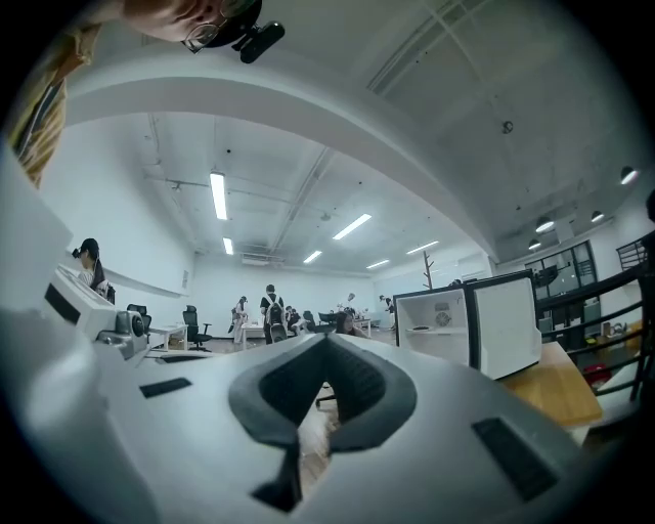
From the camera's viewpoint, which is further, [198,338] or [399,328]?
[198,338]

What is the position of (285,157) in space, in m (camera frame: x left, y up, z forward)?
(0.666, 1.596, 2.098)

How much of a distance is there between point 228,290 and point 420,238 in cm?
729.6

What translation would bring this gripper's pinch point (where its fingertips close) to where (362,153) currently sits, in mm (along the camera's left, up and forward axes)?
(-239, 762, 787)

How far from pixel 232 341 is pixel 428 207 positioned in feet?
23.41

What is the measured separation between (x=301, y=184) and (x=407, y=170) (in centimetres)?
209.9

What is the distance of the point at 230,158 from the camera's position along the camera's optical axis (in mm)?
1906

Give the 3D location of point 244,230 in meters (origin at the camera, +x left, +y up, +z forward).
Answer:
(2.424, 0.834, 4.105)

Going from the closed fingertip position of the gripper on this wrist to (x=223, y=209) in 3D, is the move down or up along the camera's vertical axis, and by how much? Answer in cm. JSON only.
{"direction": "up", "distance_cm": 90.0}

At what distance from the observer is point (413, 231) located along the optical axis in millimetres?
5106

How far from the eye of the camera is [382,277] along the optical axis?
20.428ft

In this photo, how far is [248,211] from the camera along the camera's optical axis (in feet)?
10.92

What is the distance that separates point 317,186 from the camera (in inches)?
118.96

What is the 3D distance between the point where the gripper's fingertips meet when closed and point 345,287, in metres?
6.44

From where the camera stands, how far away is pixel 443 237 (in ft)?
15.66

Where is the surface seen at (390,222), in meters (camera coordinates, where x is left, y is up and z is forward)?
(-1.945, 1.151, 4.534)

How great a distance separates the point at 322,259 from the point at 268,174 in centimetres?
409.8

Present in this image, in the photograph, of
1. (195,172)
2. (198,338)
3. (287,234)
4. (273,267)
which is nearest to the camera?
(195,172)

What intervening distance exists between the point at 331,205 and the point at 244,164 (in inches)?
84.73

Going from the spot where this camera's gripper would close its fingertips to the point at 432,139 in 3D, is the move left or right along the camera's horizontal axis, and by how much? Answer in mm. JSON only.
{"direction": "right", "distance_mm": 1654}

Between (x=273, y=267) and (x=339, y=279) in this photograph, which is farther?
(x=339, y=279)

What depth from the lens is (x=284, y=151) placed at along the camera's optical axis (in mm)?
2004

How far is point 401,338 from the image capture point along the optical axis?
752 mm

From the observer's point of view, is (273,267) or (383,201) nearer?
(383,201)

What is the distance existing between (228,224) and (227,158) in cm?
221.6

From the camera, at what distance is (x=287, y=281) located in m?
5.65

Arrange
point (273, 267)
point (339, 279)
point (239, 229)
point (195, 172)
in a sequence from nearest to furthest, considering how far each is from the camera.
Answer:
point (195, 172), point (239, 229), point (273, 267), point (339, 279)
